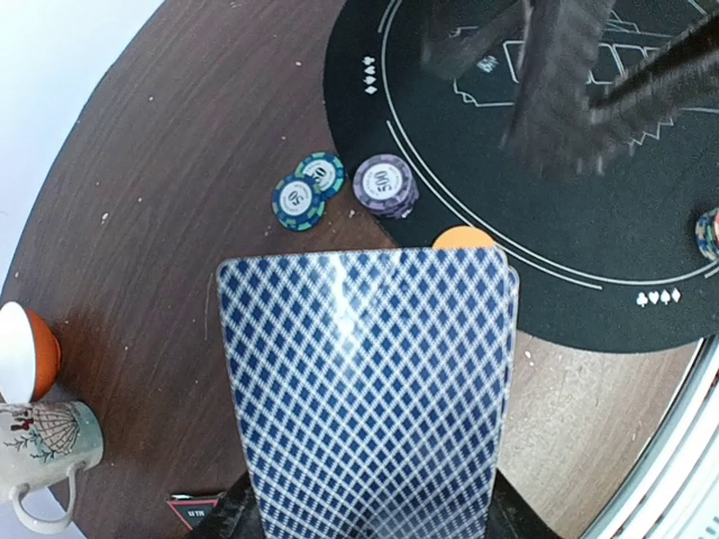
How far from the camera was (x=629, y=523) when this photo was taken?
205mm

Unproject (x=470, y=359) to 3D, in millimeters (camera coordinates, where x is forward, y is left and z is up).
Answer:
(63, -17, -14)

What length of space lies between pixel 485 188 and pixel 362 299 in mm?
221

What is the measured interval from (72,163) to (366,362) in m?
0.50

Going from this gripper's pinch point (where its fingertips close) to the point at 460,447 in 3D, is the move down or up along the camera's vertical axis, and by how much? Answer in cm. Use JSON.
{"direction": "up", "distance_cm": 2.1}

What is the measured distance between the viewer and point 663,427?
0.694ft

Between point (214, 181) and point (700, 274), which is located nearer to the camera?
point (700, 274)

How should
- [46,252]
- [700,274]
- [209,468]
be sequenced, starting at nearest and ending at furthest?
1. [700,274]
2. [209,468]
3. [46,252]

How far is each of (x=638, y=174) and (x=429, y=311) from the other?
0.902ft

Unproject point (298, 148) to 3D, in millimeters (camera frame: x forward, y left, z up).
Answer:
(290, 58, 107)

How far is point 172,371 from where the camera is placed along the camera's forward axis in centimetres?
29.0

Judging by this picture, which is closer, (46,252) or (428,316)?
(428,316)

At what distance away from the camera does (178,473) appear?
0.28 meters

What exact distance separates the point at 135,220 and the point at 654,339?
1.502 ft

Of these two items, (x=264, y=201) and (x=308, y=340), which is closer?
(x=308, y=340)

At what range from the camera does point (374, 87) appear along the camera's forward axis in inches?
11.09

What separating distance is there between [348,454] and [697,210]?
31.9 centimetres

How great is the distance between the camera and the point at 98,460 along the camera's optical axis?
0.968 feet

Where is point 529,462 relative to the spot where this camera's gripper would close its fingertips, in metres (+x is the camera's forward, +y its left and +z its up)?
(0.137, -0.112, -0.076)

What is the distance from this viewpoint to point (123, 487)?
291 millimetres

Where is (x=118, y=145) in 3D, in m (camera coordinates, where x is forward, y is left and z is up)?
(0.337, 0.279, 0.150)

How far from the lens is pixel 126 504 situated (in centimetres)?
28.8

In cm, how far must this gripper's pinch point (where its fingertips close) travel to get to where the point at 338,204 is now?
21.5

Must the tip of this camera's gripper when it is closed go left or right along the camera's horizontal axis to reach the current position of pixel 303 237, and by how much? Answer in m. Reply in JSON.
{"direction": "left", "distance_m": 0.051}

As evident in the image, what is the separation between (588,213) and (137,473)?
0.46 metres

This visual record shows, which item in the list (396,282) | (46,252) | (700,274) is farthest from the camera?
(46,252)

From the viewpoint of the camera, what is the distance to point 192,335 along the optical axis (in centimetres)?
29.0
